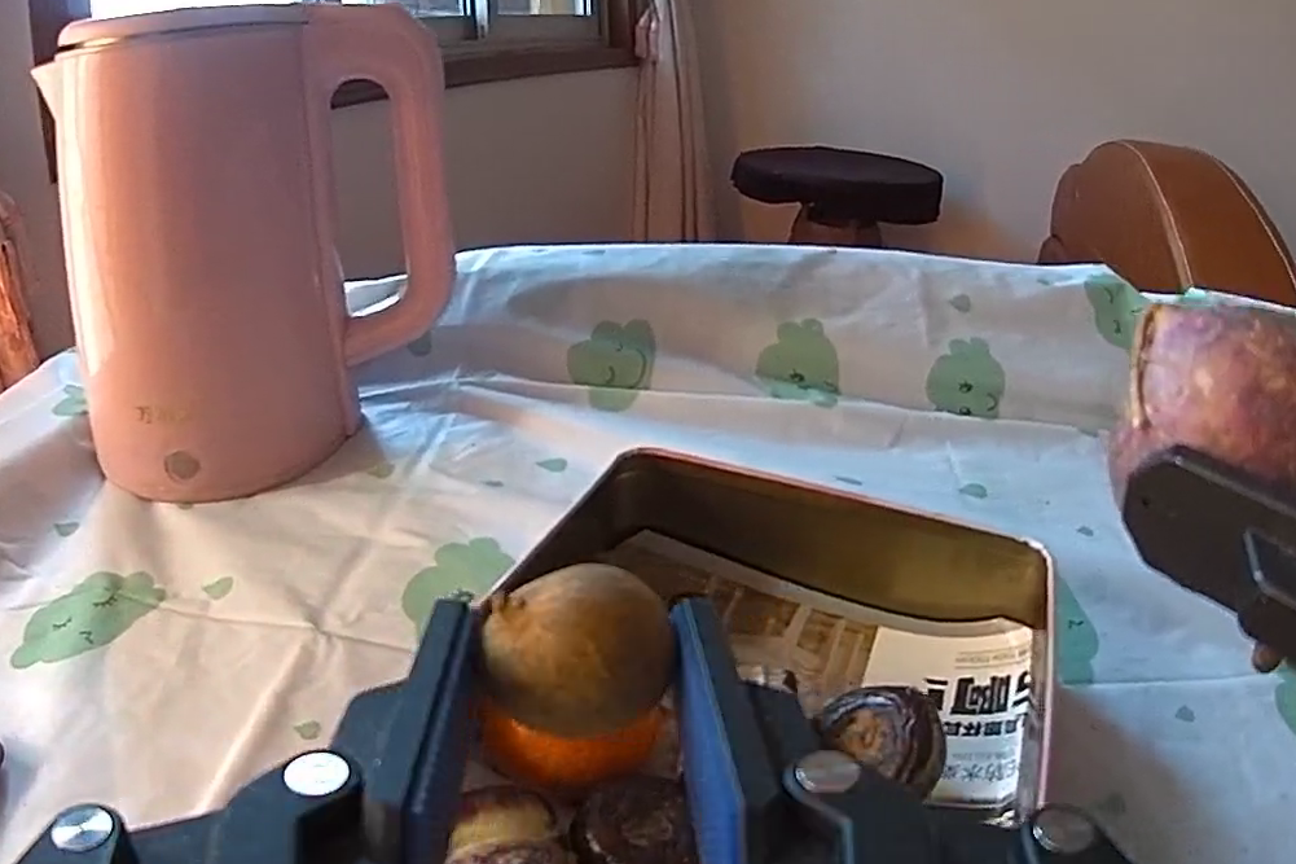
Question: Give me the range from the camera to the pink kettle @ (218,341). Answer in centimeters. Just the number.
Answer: 30.8

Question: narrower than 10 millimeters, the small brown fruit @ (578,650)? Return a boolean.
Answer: False

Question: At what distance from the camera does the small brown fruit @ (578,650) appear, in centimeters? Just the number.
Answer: 10.3

